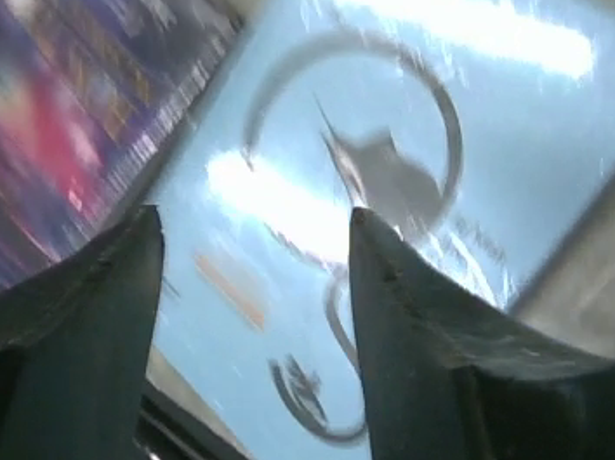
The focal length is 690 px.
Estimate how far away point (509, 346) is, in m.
0.08
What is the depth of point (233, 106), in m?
0.29
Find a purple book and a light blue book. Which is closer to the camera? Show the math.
Purple book: pixel (87, 47), depth ≈ 33.0 cm
Light blue book: pixel (421, 78), depth ≈ 25.1 cm
Comparison: 25.1 < 33.0
Closer: light blue book
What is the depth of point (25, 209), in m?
0.35
